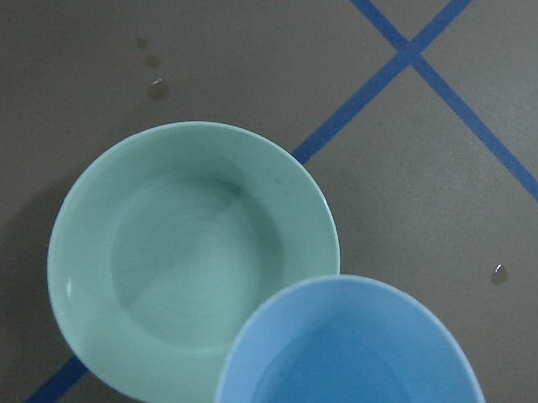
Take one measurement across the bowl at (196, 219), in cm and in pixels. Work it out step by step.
Real size ≈ 11.9 cm
Edge pixels: (80, 358), (281, 148)
Size in the image = √((281 - 80)² + (358 - 148)²) = 291 px
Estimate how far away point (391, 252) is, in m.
0.266
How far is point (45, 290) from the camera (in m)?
0.222
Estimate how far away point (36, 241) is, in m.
0.224
